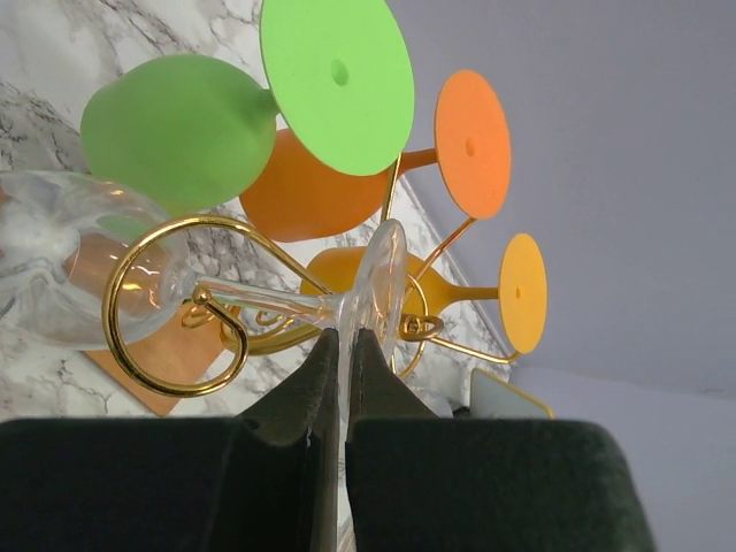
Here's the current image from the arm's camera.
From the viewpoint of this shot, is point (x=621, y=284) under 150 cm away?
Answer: yes
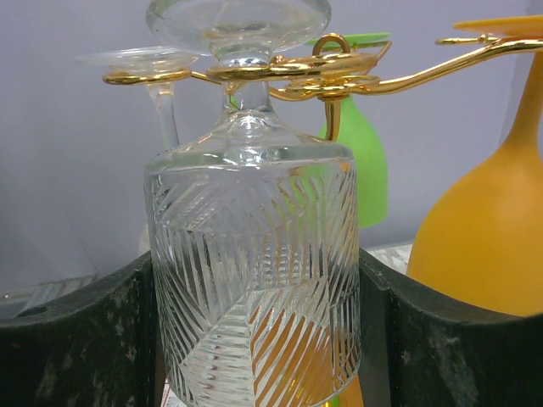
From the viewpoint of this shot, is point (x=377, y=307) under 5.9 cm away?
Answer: no
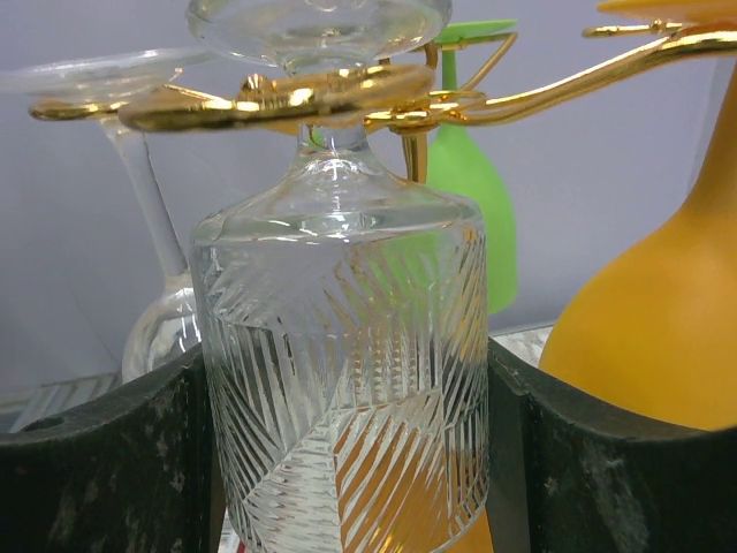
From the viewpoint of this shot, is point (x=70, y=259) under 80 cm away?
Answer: yes
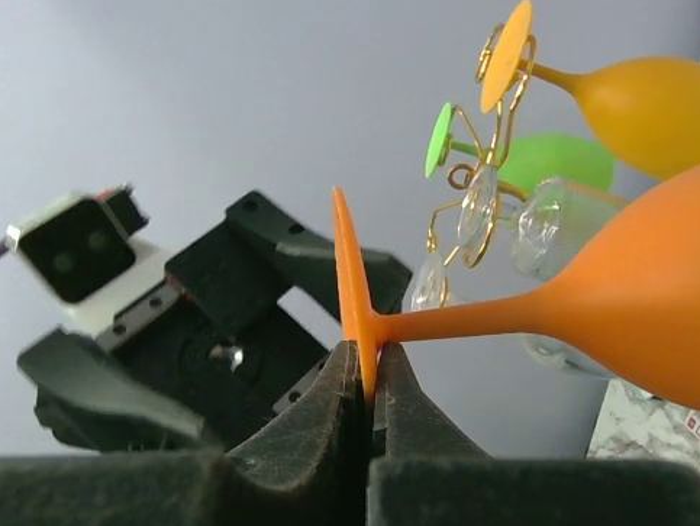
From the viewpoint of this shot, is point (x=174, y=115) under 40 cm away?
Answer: no
